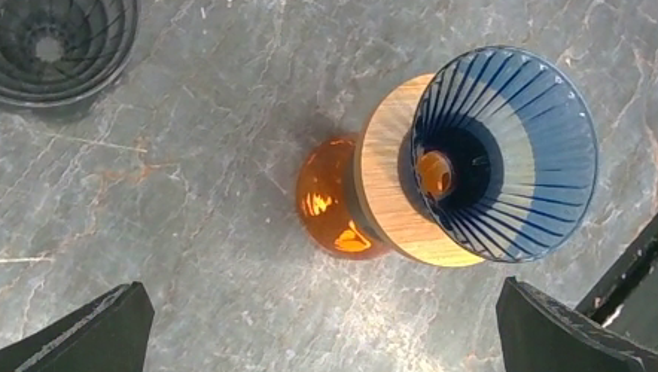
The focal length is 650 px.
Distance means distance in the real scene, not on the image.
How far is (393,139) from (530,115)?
6.7 centimetres

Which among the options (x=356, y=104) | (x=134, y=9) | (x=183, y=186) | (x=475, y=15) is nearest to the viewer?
(x=134, y=9)

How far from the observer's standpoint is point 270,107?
0.45m

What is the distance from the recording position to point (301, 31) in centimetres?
46.4

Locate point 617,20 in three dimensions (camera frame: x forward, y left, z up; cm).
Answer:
(55.3, -24.5, 14.1)

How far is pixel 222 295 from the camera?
0.43 meters

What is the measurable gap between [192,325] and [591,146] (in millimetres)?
268

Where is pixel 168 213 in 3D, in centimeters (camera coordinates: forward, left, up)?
(42.3, 10.5, -1.8)

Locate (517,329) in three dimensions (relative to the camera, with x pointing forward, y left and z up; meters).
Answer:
(0.135, -0.040, -0.031)

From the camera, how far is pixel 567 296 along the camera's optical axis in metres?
0.51

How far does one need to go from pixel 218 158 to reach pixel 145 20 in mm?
103

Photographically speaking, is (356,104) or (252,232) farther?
(356,104)

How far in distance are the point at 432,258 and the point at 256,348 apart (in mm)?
166

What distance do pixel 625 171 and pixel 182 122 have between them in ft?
1.20

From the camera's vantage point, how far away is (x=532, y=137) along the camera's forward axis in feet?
1.04

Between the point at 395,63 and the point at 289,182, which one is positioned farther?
the point at 395,63

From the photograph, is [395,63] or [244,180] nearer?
[244,180]

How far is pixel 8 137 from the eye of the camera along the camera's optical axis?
39.8cm

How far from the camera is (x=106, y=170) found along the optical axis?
41.4cm

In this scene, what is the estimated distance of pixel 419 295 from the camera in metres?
0.47

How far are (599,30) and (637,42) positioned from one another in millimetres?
41

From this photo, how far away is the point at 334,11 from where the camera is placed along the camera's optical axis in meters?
0.47

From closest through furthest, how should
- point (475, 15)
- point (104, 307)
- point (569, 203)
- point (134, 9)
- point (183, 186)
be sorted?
point (104, 307) → point (569, 203) → point (134, 9) → point (183, 186) → point (475, 15)
